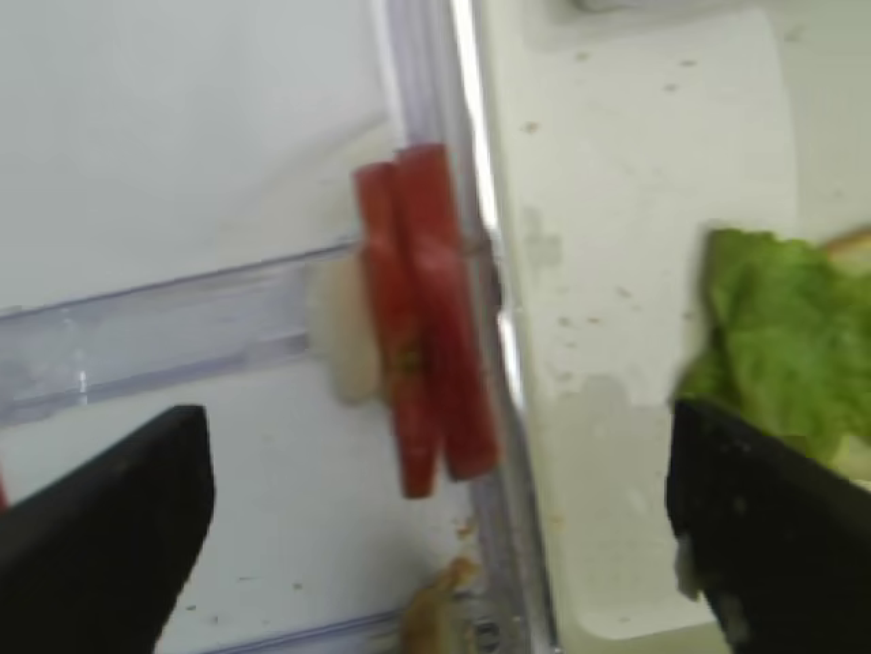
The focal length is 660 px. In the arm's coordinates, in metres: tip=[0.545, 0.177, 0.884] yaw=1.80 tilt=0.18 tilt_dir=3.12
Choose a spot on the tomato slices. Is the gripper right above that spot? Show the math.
Tomato slices: pixel (423, 368)
Going straight down, the gripper lands at: (431, 374)
Offset right in the picture ≈ -0.002 m
Offset up in the picture ≈ 0.000 m
Picture right, in the arm's axes = (cos(yaw), sin(yaw)) = (cos(1.80), sin(1.80)) = (-0.227, 0.974)
Picture up, in the arm's axes = (-sin(yaw), cos(yaw)) = (-0.974, -0.227)
Move = offset right × picture right + offset up × picture up = -0.002 × (-0.227, 0.974) + 0.000 × (-0.974, -0.227) = (0.000, -0.002) m
New position = tip + move = (0.545, 0.177) + (0.000, -0.002) = (0.545, 0.175) m
Length of the move = √(0.000² + (-0.002)²) = 0.002 m
Lined up (within 0.02 m)? 0.002 < 0.02, so yes
